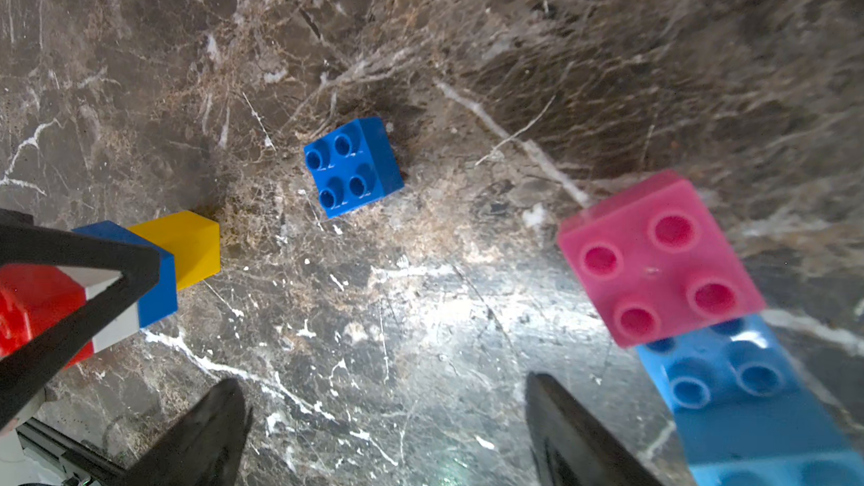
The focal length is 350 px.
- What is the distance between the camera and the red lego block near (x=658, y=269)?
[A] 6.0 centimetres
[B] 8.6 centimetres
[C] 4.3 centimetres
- B
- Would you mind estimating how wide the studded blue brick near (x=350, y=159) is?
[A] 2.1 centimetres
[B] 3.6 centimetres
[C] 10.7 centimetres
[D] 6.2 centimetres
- B
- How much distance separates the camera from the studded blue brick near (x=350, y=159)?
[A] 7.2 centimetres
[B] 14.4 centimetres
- B
